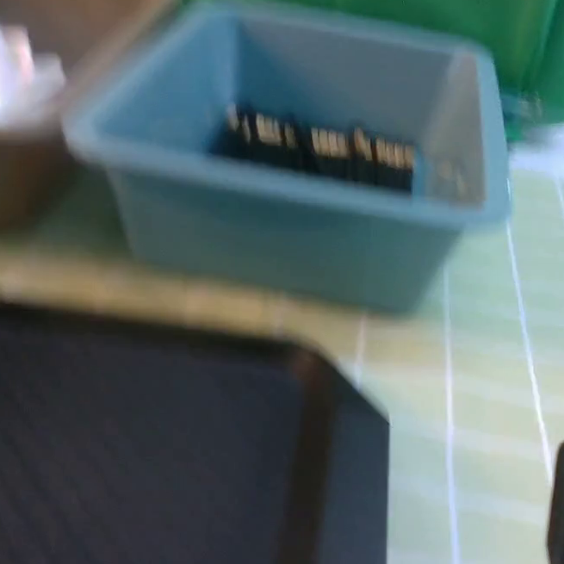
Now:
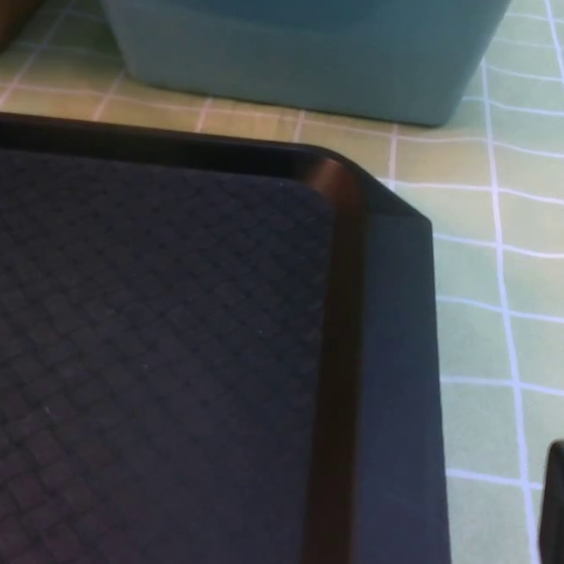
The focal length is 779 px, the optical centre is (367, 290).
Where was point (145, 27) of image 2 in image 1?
[152, 222]
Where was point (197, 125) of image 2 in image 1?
[189, 306]
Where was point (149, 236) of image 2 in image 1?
[138, 414]
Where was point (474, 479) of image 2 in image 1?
out of view
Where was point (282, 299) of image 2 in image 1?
[253, 481]
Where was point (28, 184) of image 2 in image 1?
[33, 359]
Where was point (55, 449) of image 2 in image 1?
out of view
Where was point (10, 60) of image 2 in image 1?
[26, 237]
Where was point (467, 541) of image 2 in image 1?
out of view
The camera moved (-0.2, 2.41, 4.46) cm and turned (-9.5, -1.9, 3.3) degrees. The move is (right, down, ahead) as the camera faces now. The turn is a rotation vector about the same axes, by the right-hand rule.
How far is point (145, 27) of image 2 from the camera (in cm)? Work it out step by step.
Match in image 1: (152, 222)
Lens distortion: small
Without the rotation = (152, 222) rotated by (9.5, 1.9, -3.3) degrees = (167, 102)
Disparity in y = 102 - 27 = 75 px
Pixels from centre = 102 - 290 = -188 px
Depth = (focal length · move down - pixels from centre · move ahead) / disparity = (779 · 2.41 - (-188) · 4.46) / 75 = (1877.39 - (-838.48)) / 75 = 2715.87 / 75 = 36.2 cm
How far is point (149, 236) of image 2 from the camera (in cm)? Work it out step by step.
Match in image 1: (138, 414)
Lens distortion: small
Without the rotation = (138, 414) rotated by (9.5, 1.9, -3.3) degrees = (172, 295)
Disparity in y = 295 - 236 = 59 px
Pixels from centre = 295 - 290 = 5 px
Depth = (focal length · move down - pixels from centre · move ahead) / disparity = (779 · 2.41 - 5 · 4.46) / 59 = (1877.39 - 22.3) / 59 = 1855.09 / 59 = 31.4 cm
